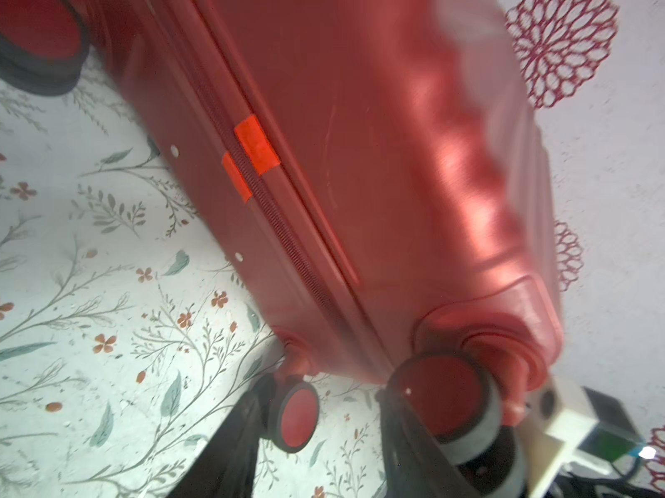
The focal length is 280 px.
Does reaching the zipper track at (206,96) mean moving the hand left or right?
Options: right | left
left

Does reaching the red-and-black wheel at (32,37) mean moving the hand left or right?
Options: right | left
left

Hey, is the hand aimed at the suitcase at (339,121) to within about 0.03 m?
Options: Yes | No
No

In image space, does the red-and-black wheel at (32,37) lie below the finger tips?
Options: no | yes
no

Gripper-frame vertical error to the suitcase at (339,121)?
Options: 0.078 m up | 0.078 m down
0.078 m up

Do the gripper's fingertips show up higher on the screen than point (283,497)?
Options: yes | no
yes

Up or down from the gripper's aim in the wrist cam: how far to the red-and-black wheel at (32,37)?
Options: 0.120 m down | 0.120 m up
0.120 m up

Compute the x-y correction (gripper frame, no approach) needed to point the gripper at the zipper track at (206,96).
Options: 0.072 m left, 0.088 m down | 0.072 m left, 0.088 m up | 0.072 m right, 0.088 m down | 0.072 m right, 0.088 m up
0.072 m left, 0.088 m up

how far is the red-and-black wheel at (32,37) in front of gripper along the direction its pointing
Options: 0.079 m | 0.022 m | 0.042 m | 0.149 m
0.149 m

